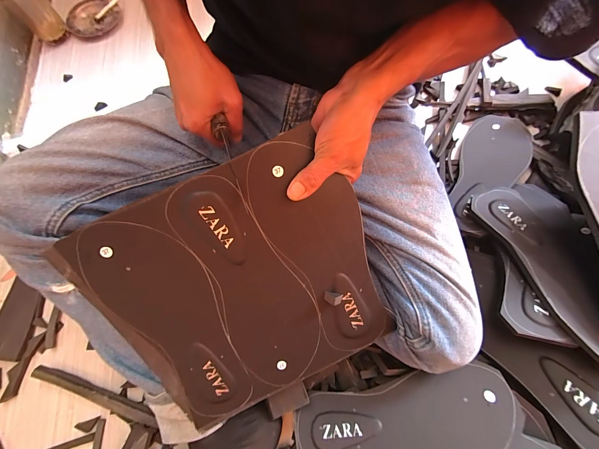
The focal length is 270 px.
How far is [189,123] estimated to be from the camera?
0.286m

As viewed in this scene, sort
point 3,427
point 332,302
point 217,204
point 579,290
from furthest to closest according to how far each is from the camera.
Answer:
point 3,427
point 579,290
point 332,302
point 217,204

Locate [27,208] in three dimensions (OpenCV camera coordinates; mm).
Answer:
(-275, -17, 273)

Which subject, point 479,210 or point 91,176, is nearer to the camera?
point 91,176

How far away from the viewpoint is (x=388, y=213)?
335 mm

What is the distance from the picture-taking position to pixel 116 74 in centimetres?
57.0

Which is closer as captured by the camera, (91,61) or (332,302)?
(332,302)

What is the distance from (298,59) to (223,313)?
301 mm

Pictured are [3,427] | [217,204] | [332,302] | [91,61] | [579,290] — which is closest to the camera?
[217,204]

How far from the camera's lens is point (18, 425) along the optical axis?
1.254 feet

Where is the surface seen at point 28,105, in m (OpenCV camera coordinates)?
(-0.553, -0.244, 0.551)

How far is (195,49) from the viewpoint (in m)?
0.266

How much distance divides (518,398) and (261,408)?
11.89 inches

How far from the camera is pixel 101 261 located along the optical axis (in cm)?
25.4

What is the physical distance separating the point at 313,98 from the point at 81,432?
0.548m

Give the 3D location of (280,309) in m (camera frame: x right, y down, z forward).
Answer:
(-0.021, 0.094, 0.296)

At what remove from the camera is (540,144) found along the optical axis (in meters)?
0.497

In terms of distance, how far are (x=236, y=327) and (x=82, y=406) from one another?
0.298 meters

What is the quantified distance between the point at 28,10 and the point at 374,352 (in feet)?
2.912

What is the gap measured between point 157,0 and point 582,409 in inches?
23.48

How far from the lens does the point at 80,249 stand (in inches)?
9.68

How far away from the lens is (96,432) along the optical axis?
0.373 meters

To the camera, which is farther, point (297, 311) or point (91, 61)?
point (91, 61)
